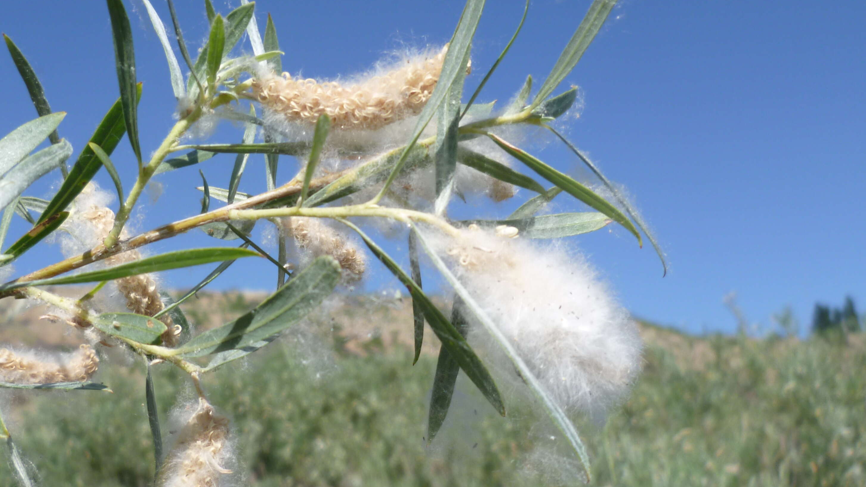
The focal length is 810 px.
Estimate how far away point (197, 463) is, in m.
0.182
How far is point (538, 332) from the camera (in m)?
0.158
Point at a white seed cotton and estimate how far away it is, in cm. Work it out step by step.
Pixel: (550, 317)
Edges: (462, 231), (626, 391)
Apparent size = sqrt((626 - 462)**2 + (391 - 231)**2) = 229 px
Physical size ~ 4.6 cm
Depth = focal length * physical size / apparent size = 810 * 4.6 / 229 = 16.3 cm
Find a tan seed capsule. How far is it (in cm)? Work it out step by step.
Pixel: (356, 96)
Edges: (258, 101), (434, 86)
Apparent size = sqrt((434 - 258)**2 + (101 - 86)**2) = 177 px
Physical size ~ 3.8 cm
Depth = focal length * physical size / apparent size = 810 * 3.8 / 177 = 17.4 cm
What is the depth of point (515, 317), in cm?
15.9
